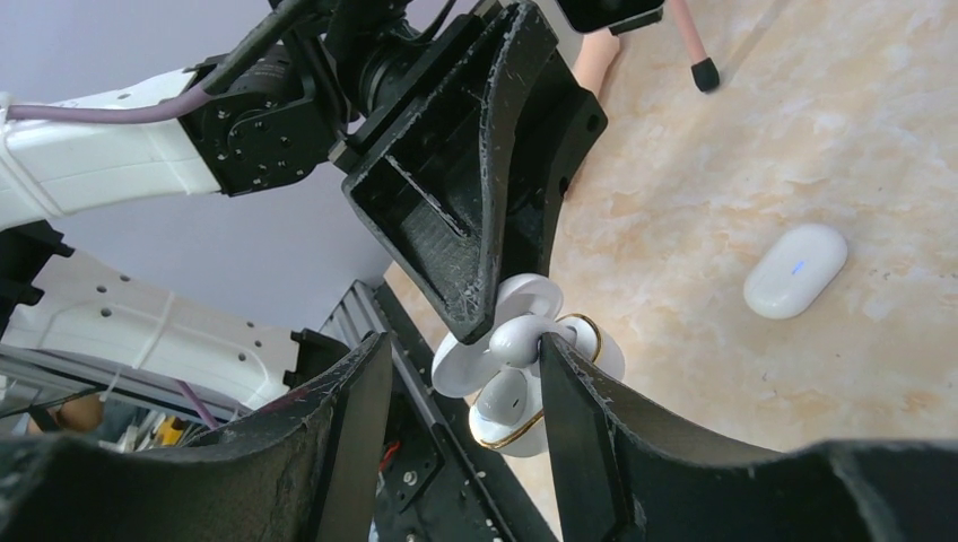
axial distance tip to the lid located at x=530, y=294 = 1.5 cm
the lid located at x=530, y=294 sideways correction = 2.0 cm to the right
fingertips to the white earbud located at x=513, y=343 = 1.4 cm
